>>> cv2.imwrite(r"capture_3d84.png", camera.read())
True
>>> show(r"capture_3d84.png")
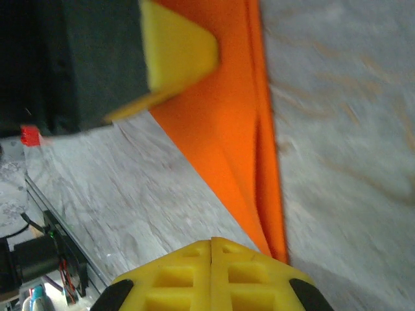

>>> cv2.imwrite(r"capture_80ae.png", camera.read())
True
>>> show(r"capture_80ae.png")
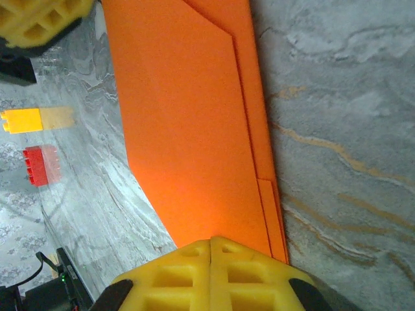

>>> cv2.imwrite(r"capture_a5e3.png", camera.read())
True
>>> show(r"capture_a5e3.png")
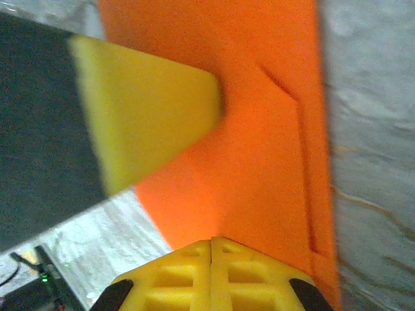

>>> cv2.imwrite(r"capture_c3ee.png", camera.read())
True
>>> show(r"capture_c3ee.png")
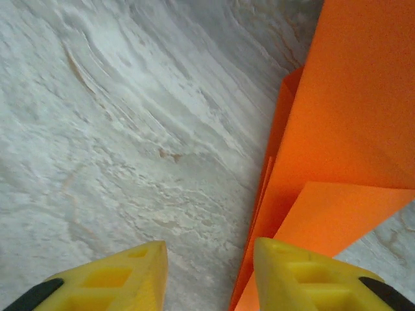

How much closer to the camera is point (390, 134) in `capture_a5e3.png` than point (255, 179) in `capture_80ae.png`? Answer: 2.2 centimetres.
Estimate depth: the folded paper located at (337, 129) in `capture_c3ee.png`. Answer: 12.7 centimetres.
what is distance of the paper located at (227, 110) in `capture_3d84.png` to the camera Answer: 12.4 centimetres.
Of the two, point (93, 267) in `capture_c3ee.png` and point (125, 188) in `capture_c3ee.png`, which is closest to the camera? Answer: Point (93, 267) in `capture_c3ee.png`.
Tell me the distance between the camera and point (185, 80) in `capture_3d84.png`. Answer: 11.3 centimetres.
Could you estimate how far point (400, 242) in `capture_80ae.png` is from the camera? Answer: 5.0 centimetres.
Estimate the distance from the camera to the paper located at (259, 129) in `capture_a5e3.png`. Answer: 7.0 centimetres.
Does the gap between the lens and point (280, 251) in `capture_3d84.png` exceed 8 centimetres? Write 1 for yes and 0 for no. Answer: 1
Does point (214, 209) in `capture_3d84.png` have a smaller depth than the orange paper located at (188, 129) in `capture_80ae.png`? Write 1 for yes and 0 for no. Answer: 0
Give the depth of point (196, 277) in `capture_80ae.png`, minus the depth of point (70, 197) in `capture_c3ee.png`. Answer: -6.0 centimetres.
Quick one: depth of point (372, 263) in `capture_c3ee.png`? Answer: 14.1 centimetres.
